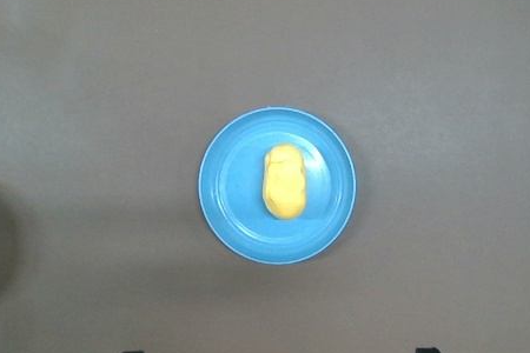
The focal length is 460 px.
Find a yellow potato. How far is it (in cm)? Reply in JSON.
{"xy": [283, 194], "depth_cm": 54.0}
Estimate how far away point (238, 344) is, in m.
0.61
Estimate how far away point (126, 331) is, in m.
0.61
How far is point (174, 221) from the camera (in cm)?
60.2
